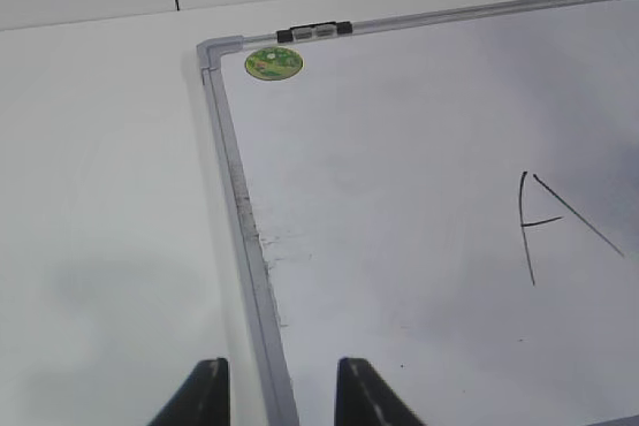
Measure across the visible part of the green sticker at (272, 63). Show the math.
Actual size ~ 5.3 cm
Endpoints: (245, 63), (302, 63)
Size in pixels = 302 - 245 = 57 px
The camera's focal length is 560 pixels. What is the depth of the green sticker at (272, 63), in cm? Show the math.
Distance = focal length * actual size / size in pixels = 560 * 5.3 / 57 = 52.1 cm
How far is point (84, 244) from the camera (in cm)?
40.7
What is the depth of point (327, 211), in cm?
40.9
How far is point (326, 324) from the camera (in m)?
0.349
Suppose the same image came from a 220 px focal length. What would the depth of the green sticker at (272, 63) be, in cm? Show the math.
Distance = focal length * actual size / size in pixels = 220 * 5.3 / 57 = 20.5 cm
